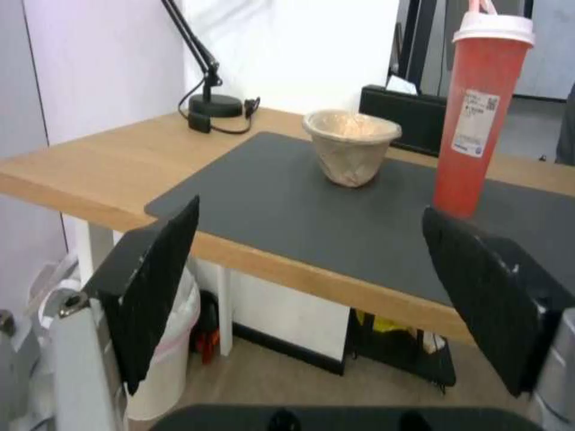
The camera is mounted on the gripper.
Which has the larger distance to the camera, pixel x=281, y=176 or pixel x=361, y=334? Pixel x=361, y=334.
the camera and pixel x=468, y=266 more than 0.2m apart? Nope.
Can you tell how far pixel x=286, y=87 is from the camera? About 0.926m.
closer one? pixel x=155, y=123 / pixel x=333, y=153 Pixel x=333, y=153.
Depth of pixel x=265, y=384 from the viewer? About 1.109m.
Pixel x=265, y=384 and pixel x=333, y=153: distance? About 0.911m.
Can you measure pixel x=155, y=123 to pixel x=361, y=334? About 1.031m.
